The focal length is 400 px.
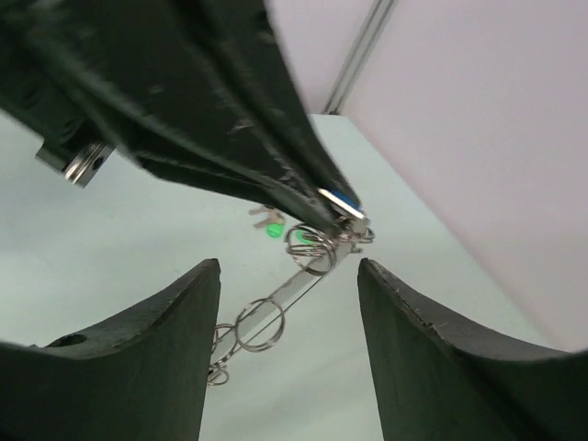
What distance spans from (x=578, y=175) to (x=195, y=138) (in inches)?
25.01

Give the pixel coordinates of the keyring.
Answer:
(313, 249)

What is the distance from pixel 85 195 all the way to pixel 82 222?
46 millimetres

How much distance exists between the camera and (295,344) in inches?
17.16

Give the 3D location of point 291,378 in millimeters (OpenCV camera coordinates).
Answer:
(-2, 162, 406)

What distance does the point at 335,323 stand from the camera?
0.477m

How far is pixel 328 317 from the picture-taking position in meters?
0.479

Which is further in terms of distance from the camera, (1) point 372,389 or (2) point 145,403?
(1) point 372,389

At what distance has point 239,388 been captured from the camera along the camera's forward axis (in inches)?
14.89

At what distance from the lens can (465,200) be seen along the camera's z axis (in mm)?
704

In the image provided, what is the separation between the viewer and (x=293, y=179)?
124mm

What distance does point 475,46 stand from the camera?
0.660m

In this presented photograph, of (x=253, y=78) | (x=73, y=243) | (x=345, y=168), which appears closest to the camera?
(x=253, y=78)

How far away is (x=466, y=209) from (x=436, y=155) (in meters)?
0.114

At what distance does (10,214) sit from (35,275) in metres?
0.085

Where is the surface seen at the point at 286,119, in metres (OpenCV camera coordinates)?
(-0.002, -0.029, 0.113)

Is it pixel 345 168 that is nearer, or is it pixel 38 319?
pixel 38 319

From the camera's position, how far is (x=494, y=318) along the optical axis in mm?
598
